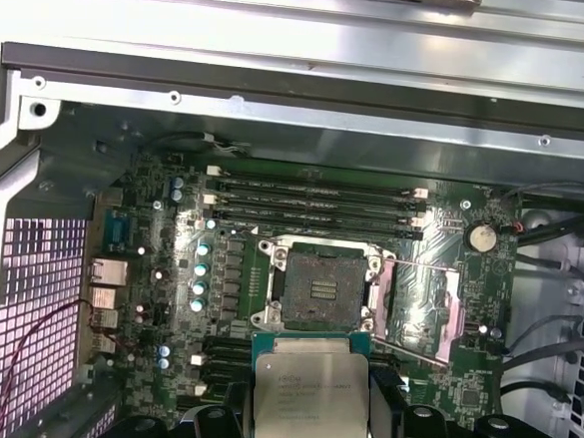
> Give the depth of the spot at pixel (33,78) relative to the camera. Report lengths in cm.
14.4 centimetres
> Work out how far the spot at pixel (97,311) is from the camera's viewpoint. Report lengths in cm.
27.4 centimetres
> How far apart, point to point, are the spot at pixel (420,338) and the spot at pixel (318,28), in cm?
25.8 centimetres
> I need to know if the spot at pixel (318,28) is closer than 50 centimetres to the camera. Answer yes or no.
Yes
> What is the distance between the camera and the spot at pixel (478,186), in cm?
30.0 centimetres
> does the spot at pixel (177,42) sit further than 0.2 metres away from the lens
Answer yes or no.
Yes
